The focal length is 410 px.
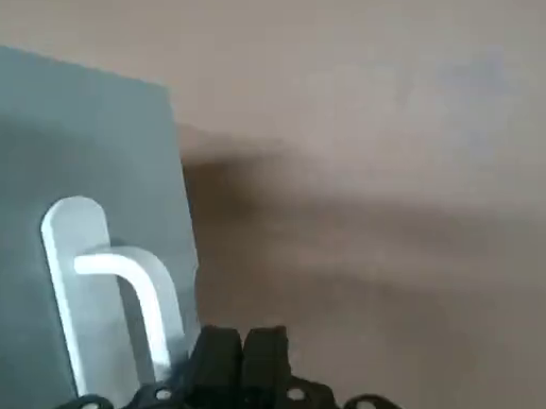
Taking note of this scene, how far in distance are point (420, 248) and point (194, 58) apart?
10.60 inches

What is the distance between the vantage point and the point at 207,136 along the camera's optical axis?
398 mm

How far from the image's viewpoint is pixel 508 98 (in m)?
0.32

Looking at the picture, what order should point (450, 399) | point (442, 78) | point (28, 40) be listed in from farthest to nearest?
point (28, 40) → point (450, 399) → point (442, 78)

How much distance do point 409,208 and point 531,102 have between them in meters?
0.12

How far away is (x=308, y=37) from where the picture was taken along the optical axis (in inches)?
14.14

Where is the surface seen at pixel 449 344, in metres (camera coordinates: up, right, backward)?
(-0.125, 0.157, -0.361)

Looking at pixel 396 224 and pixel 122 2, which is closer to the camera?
pixel 396 224

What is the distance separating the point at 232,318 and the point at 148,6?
0.32 meters

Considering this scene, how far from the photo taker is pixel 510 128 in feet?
1.07

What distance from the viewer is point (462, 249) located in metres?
0.35

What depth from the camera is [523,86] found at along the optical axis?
1.048 feet

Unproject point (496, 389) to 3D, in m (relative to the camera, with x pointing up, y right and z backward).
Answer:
(-0.163, 0.197, -0.355)

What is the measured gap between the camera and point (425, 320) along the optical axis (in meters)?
0.36

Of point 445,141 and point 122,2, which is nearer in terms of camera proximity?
point 445,141

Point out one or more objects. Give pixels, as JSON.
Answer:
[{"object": "white handle", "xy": [151, 297]}]

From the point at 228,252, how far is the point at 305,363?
0.13 meters

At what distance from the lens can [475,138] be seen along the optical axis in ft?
1.09
